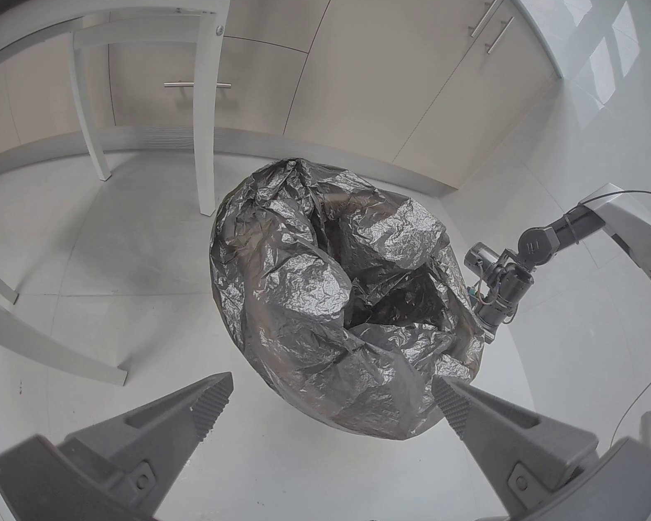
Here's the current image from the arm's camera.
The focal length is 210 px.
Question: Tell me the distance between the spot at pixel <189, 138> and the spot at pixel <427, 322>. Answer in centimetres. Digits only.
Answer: 72.0

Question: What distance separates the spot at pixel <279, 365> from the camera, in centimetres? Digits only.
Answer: 11.3

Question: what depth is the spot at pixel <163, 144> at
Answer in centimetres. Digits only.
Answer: 49.1

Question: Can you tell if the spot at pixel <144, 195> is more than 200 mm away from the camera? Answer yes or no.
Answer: yes

